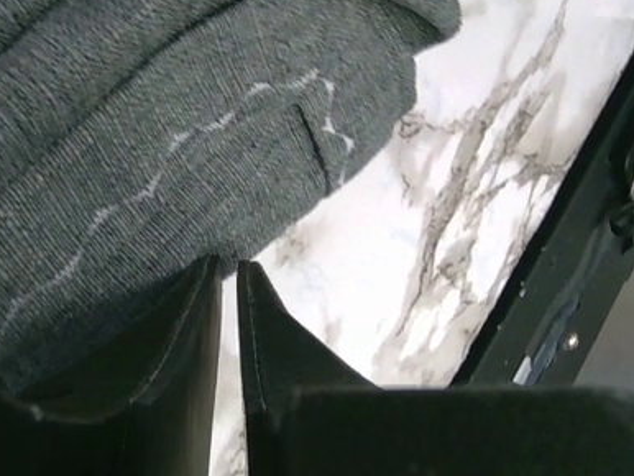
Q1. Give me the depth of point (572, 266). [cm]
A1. roughly 36.9 centimetres

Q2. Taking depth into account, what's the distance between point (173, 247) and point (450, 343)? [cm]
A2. roughly 18.4 centimetres

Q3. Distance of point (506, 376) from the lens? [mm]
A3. roughly 347 millimetres

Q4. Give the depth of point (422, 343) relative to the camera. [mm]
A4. roughly 267 millimetres

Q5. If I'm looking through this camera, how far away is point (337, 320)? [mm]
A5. roughly 218 millimetres

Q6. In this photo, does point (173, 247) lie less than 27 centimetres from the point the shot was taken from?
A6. yes

